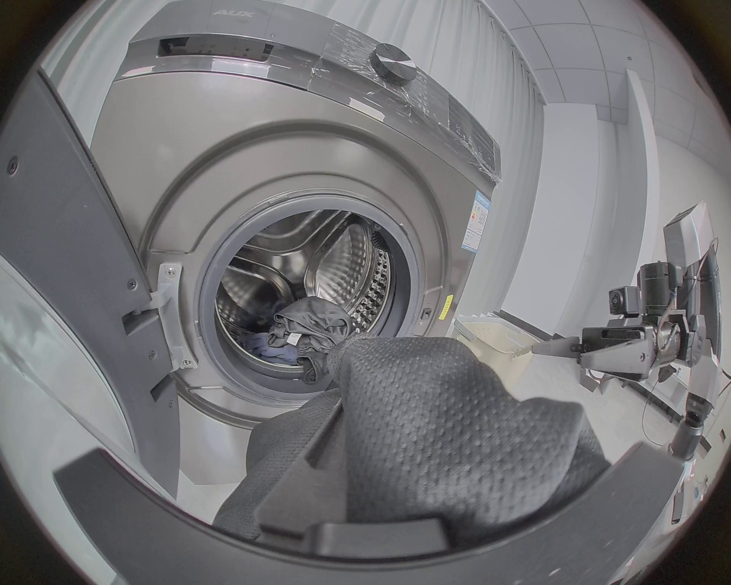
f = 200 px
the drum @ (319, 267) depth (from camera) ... 521 millimetres
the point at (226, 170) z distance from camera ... 141 millimetres
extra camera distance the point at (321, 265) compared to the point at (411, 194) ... 276 millimetres
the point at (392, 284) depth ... 362 millimetres
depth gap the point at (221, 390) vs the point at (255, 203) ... 51 millimetres
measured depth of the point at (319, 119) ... 154 millimetres
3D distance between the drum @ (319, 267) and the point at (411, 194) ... 337 millimetres
